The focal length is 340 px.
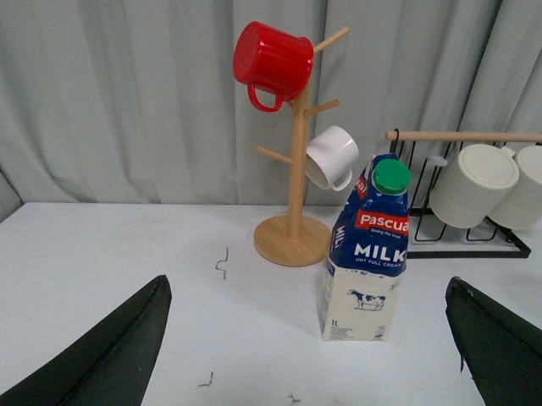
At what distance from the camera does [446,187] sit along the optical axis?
0.46 m

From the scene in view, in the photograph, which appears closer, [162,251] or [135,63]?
[135,63]

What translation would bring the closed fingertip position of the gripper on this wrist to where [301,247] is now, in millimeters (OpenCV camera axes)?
(38, 38, 412)

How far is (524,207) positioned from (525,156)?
0.07m

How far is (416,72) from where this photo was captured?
0.50m

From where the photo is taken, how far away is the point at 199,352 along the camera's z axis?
371 mm

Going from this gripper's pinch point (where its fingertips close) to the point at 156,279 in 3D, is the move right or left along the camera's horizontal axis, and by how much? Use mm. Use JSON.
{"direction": "left", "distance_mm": 41}

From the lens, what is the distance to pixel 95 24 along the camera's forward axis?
44.7 centimetres

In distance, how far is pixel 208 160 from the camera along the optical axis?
22.52 inches

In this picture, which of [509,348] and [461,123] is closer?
[509,348]

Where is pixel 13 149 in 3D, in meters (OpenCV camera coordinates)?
(-0.425, -0.097, 0.552)

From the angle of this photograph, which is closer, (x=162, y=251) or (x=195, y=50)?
(x=195, y=50)

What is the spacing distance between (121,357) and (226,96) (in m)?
0.48

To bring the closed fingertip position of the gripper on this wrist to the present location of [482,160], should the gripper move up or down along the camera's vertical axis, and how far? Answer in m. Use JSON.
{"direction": "up", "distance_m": 0.083}

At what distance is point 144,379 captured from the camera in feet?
0.28

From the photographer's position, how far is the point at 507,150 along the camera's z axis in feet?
1.50

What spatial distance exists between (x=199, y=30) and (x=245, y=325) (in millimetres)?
389

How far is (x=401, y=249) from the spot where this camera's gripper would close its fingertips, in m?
0.23

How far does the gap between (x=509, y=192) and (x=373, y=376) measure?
0.939 feet

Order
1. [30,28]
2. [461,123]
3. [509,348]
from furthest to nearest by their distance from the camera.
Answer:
[461,123], [30,28], [509,348]

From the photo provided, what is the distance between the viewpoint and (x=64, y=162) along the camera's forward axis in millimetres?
576

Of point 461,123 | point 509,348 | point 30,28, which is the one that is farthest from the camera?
point 461,123

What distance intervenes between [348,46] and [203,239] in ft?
1.17

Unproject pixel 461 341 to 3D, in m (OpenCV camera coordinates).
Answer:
(0.052, 0.037, 0.092)

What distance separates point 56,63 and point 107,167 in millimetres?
172

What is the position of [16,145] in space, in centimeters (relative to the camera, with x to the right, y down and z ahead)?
(-41.5, -10.2, 54.6)

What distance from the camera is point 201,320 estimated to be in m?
0.41
